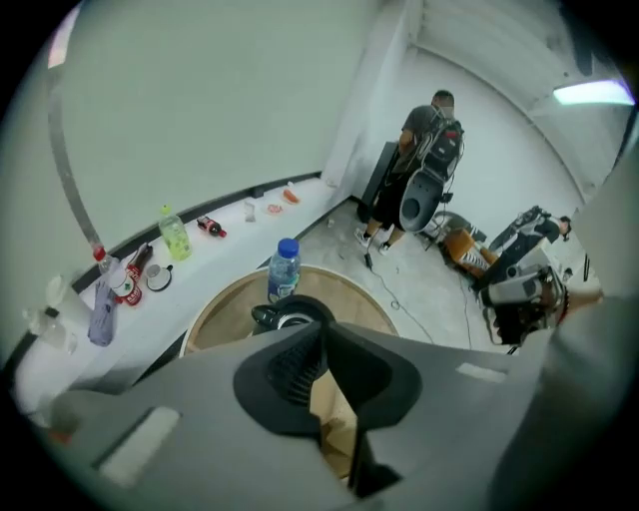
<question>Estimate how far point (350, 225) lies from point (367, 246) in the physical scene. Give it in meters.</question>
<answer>approx. 0.39 m</answer>
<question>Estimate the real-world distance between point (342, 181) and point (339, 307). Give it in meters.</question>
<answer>approx. 1.50 m</answer>
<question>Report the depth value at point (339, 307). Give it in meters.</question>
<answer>approx. 0.50 m</answer>
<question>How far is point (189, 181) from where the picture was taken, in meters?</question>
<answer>approx. 0.43 m</answer>
